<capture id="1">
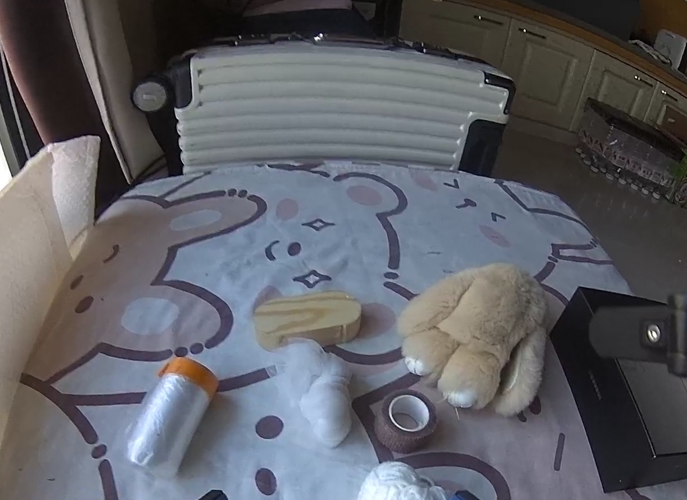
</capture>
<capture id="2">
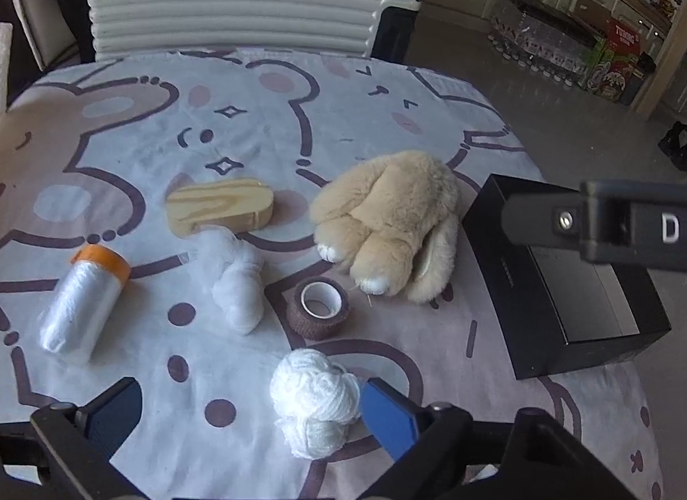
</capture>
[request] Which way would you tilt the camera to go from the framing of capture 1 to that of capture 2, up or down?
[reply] Down.
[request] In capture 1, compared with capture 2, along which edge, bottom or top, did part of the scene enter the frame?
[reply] Top.
